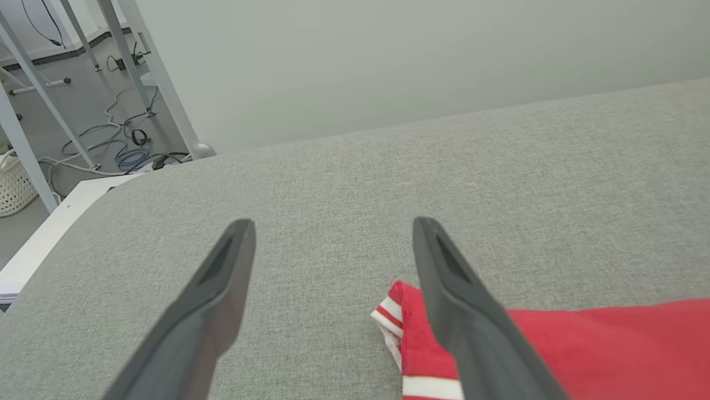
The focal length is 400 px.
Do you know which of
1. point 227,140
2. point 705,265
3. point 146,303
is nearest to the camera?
point 705,265

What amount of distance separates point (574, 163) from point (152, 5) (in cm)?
61.1

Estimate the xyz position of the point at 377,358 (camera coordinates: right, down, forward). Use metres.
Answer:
(0.013, 0.092, 0.232)

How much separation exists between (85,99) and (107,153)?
84.0 cm

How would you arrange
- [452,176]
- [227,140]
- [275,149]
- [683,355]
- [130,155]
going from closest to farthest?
[683,355] < [452,176] < [275,149] < [227,140] < [130,155]

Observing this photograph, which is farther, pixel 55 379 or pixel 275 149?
pixel 275 149

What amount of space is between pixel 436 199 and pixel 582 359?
157 mm

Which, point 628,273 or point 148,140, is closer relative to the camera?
point 628,273

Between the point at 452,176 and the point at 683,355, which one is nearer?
the point at 683,355

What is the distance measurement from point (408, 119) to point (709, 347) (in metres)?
0.548

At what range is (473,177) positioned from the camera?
34.4 cm

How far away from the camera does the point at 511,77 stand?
640 mm

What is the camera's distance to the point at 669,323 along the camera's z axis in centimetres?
21.1

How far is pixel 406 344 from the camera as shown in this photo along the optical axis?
21.2 cm

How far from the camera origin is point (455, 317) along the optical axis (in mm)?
81

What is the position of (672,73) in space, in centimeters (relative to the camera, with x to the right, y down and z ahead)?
(47.6, -18.9, 62.4)

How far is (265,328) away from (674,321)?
8.97 inches

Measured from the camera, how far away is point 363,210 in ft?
1.086

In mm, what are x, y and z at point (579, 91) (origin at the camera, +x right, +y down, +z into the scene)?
(349, -169, 649)

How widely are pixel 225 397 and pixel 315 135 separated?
551mm

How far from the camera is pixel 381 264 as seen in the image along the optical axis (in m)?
0.284

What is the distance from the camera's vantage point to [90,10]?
8.130 feet

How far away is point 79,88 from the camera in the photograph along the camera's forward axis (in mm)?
2114
